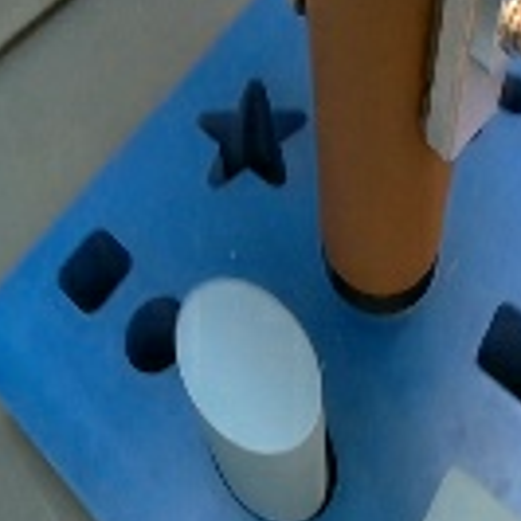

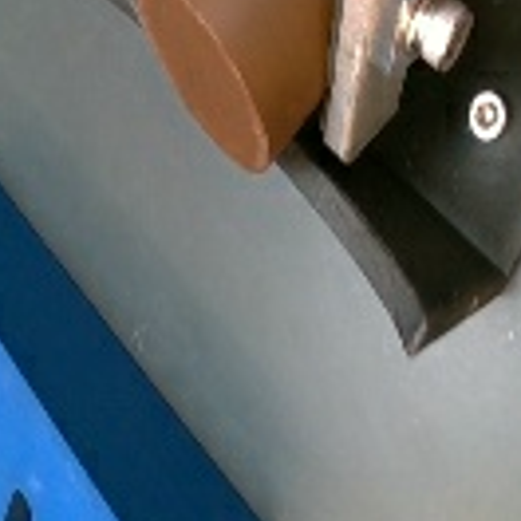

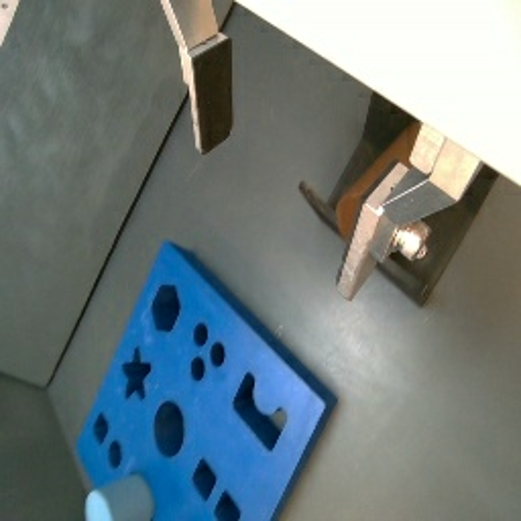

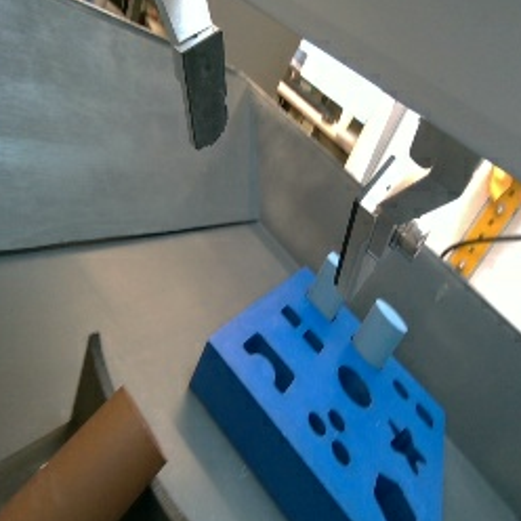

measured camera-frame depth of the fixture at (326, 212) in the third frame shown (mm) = 283
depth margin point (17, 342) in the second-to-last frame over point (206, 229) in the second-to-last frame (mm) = 64
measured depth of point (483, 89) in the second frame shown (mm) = 170
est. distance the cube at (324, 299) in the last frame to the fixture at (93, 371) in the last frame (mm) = 282
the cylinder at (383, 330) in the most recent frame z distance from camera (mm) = 385
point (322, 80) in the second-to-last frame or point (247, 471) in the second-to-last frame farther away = point (322, 80) in the second-to-last frame
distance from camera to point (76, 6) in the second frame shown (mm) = 265
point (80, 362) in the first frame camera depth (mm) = 223
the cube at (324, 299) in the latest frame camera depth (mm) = 417
